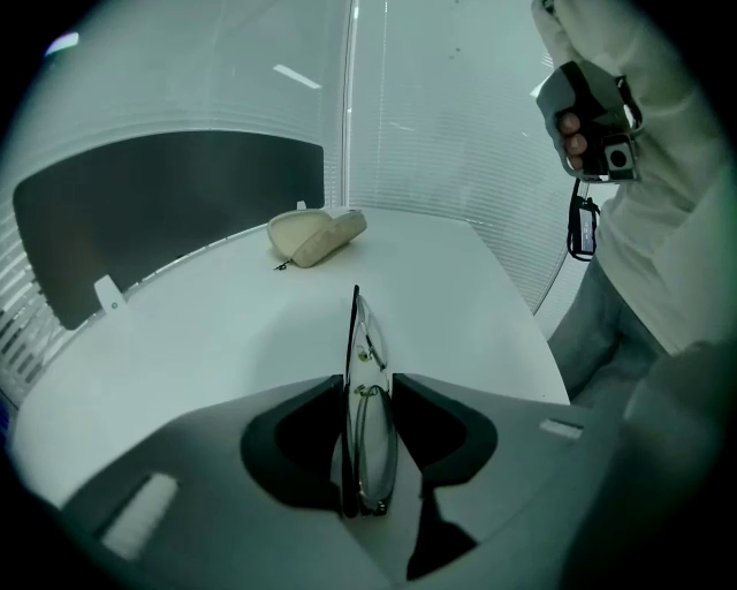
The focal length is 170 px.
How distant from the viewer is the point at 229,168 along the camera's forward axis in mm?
268

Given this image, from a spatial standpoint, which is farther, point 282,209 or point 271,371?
point 282,209

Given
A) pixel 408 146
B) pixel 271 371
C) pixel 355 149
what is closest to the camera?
pixel 271 371

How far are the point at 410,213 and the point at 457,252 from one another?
460 mm

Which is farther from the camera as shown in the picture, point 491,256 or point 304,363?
point 491,256

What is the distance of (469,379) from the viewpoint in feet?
0.399

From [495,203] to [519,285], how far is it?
1.425 feet

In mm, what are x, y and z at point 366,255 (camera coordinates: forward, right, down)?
(290, -5, -63)

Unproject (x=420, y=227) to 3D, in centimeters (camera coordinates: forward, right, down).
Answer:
(49.3, 15.4, -19.6)

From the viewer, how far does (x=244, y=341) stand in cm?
12.8

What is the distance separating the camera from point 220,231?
0.304 m

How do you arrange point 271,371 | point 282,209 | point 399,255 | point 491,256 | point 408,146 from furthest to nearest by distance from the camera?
1. point 408,146
2. point 282,209
3. point 491,256
4. point 399,255
5. point 271,371

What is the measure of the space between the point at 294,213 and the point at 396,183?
2.048ft

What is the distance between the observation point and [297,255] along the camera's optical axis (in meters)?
0.224

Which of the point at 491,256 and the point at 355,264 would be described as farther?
the point at 491,256

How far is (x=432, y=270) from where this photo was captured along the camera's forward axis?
25.6cm

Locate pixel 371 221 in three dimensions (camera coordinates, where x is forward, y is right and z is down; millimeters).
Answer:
(520, 5, -222)

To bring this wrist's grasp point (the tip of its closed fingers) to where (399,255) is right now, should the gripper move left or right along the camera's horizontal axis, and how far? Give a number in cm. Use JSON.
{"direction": "right", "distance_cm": 4.3}

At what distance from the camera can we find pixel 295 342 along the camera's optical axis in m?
0.133

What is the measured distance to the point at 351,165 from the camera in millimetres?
741

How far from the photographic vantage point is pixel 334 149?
2.139 feet

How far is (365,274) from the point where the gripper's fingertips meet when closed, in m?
0.146

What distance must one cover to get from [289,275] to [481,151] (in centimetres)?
85.4

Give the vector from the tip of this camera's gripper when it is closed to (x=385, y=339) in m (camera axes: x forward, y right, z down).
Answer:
(0.036, 0.005, -0.013)

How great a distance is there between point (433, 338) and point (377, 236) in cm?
29.2

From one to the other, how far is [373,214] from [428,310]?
1.797ft
